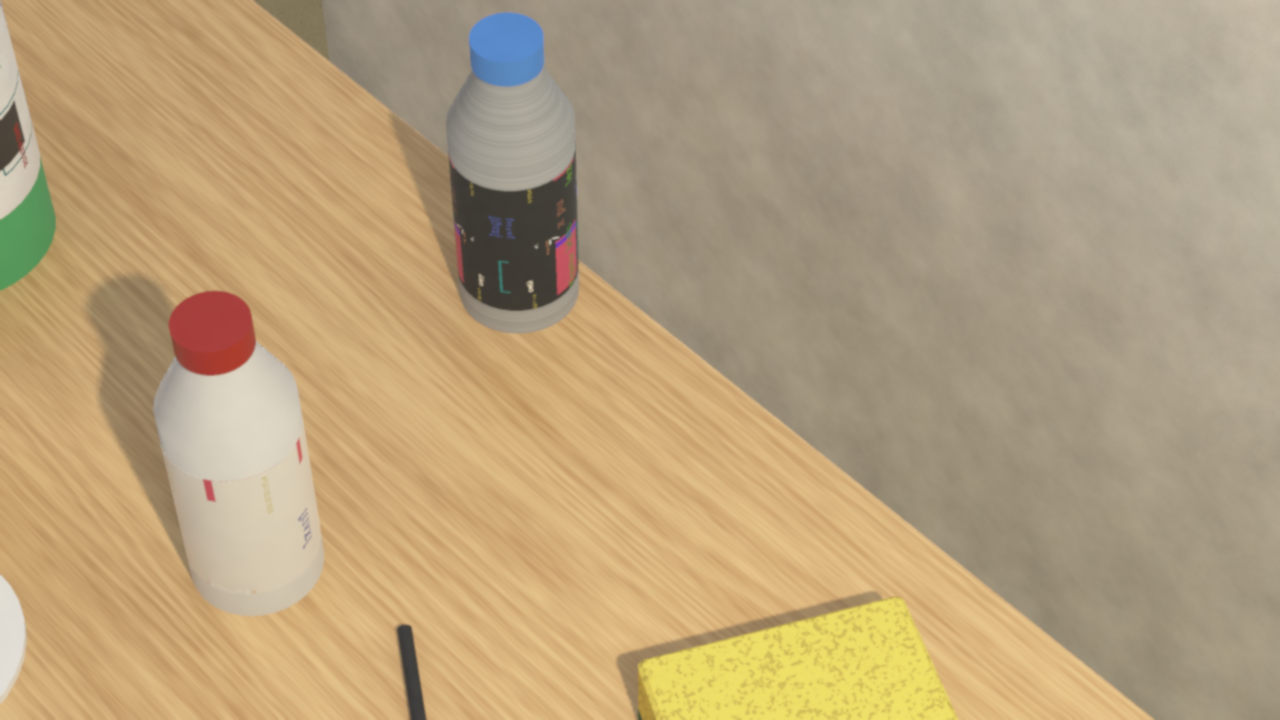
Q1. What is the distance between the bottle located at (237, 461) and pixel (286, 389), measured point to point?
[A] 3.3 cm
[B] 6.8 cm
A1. A

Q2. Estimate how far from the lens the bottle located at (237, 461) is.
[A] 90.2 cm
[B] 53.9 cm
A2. A

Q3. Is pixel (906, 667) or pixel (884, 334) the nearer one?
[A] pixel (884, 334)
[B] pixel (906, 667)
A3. B

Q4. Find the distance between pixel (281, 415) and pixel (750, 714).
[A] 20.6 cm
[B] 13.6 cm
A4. A

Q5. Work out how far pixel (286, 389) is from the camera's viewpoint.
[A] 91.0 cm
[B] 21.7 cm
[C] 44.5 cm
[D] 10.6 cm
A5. A

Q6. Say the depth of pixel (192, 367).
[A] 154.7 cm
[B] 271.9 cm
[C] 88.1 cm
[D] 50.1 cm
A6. C

